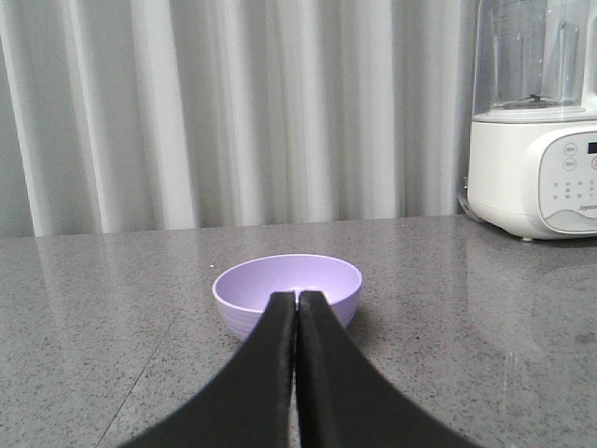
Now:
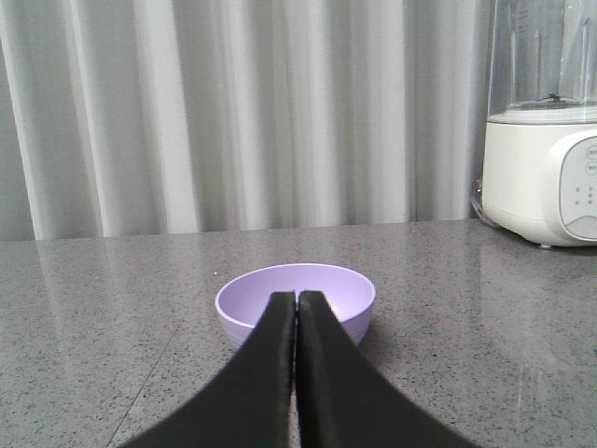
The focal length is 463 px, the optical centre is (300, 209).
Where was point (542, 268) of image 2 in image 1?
[522, 259]
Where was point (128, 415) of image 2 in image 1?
[131, 393]
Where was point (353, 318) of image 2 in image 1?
[339, 302]
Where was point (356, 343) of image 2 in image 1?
[345, 327]
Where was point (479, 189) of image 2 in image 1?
[466, 186]
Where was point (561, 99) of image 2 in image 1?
[541, 99]
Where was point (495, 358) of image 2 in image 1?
[473, 340]
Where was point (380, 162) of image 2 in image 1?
[370, 160]
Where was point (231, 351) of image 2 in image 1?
[228, 337]
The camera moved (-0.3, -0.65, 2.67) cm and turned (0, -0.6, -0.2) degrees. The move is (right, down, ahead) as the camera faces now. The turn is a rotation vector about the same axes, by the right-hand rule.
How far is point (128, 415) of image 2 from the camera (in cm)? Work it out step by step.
In image 1: (131, 393)
Lens distortion: small
Corrected for the turn = (131, 393) rotated by (0, 0.6, 0.2) degrees = (136, 392)
Parallax in y = 392 - 415 = -23 px
Pixels from centre = 392 - 209 = 183 px
Depth = (focal length × move down - pixels from centre × move ahead) / parallax = (463 × (-0.65) - 183 × 2.67) / (-23) = (-300.95 - 488.61) / (-23) = -789.56 / (-23) = 34.3 cm
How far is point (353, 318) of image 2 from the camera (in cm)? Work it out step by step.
In image 1: (339, 302)
Lens distortion: small
Corrected for the turn = (339, 302) rotated by (0, 0.6, 0.2) degrees = (344, 302)
Parallax in y = 302 - 318 = -16 px
Pixels from centre = 302 - 209 = 93 px
Depth = (focal length × move down - pixels from centre × move ahead) / parallax = (463 × (-0.65) - 93 × 2.67) / (-16) = (-300.95 - 248.31) / (-16) = -549.26 / (-16) = 34.3 cm
